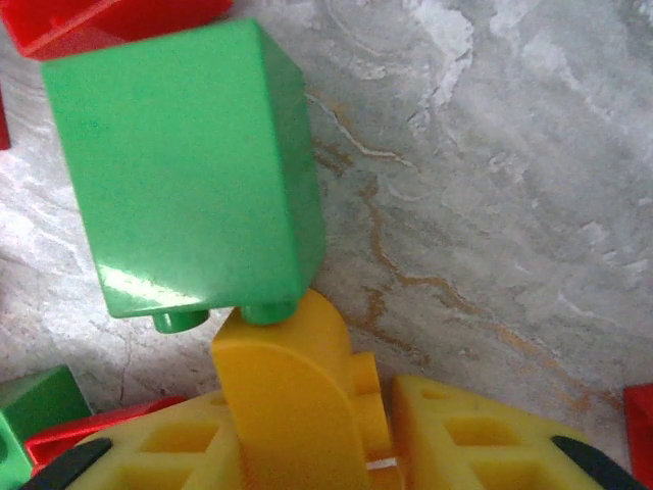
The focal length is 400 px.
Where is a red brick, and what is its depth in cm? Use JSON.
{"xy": [93, 20], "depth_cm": 6.1}
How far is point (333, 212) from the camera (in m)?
0.086
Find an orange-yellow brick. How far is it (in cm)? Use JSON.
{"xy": [291, 383], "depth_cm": 6.3}
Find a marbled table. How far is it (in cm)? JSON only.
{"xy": [490, 184], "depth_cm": 8.1}
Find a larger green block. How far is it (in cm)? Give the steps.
Location: (189, 164)
Edges: (163, 37), (225, 306)
Span in pixels = sqrt((225 - 163)**2 + (306 - 37)**2) = 276 px
True span ~ 3.8 cm
Depth = focal length * true span / span in pixels = 400 * 3.8 / 276 = 5.5 cm
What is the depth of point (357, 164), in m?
0.083
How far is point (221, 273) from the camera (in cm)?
5.8
